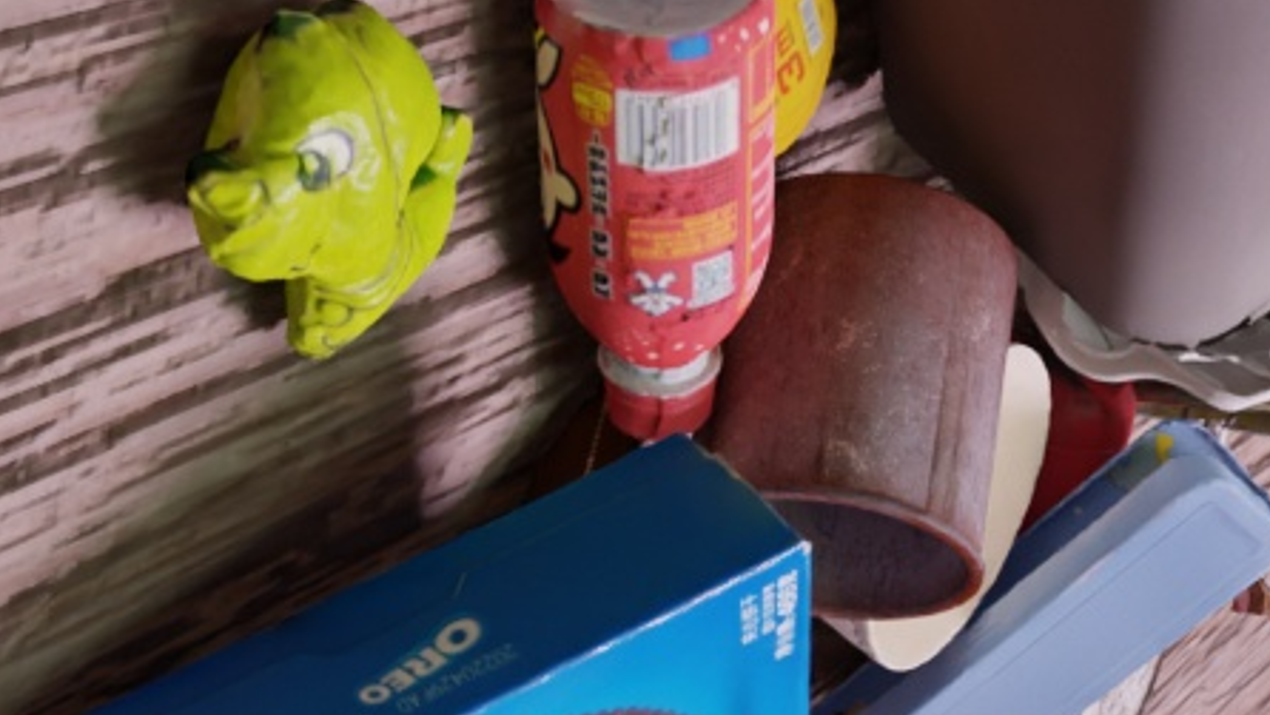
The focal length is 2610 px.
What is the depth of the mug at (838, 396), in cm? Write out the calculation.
Edge pixels: (858, 173), (858, 620)
Physical size ≈ 13.2 cm
Apparent size = 620 - 173 = 447 px
Depth = focal length * physical size / apparent size = 2610 * 13.2 / 447 = 77.1 cm
